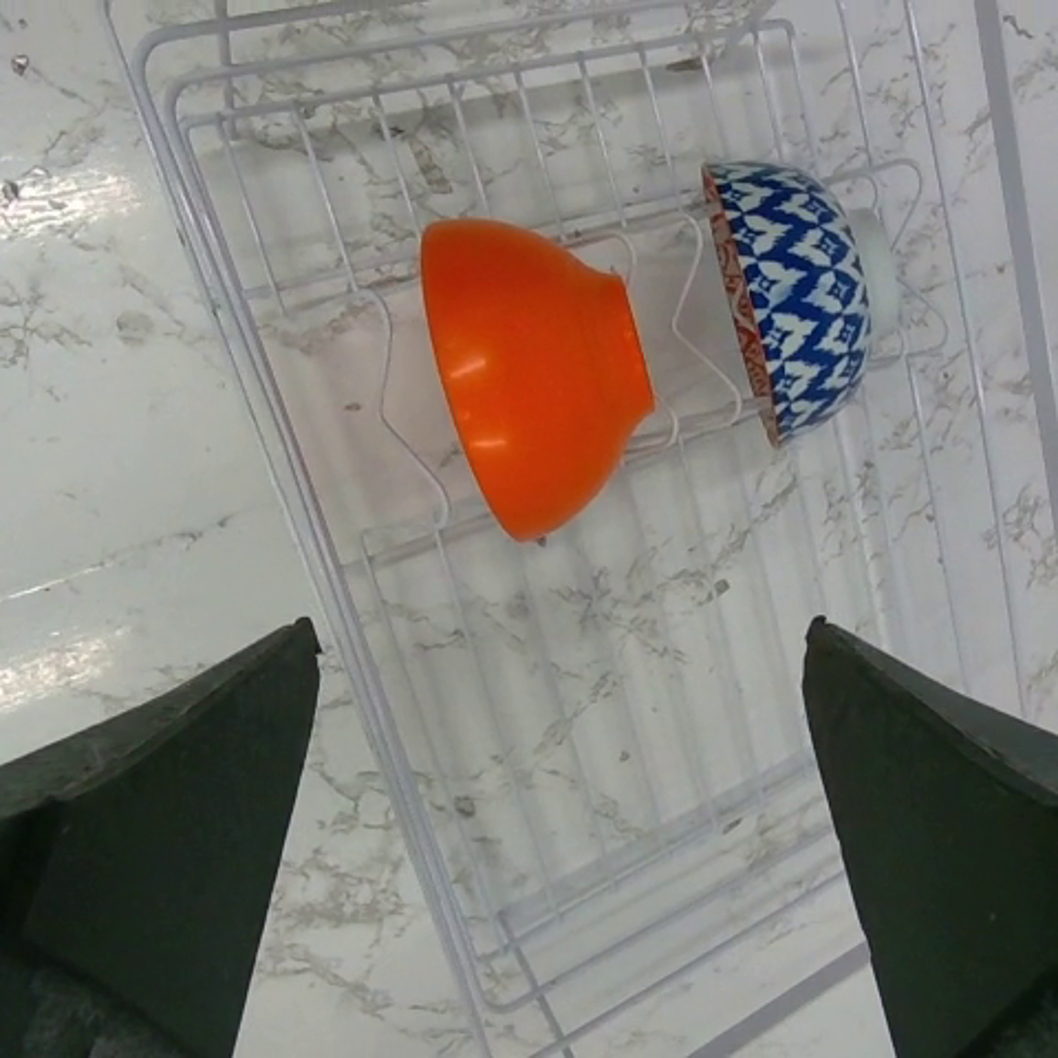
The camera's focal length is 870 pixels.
Find which of the dish rack located at (596, 858) and the zigzag bowl located at (792, 298) lies farther from the camera. Answer in a sentence.
Answer:
Of the dish rack located at (596, 858) and the zigzag bowl located at (792, 298), the one with the larger depth is the dish rack.
I want to know how far the red-orange bowl located at (527, 364) is from the dish rack located at (596, 858). Answer in a sentence.
Answer:
The 3D distance between the red-orange bowl located at (527, 364) and the dish rack located at (596, 858) comes to 27.5 centimeters.
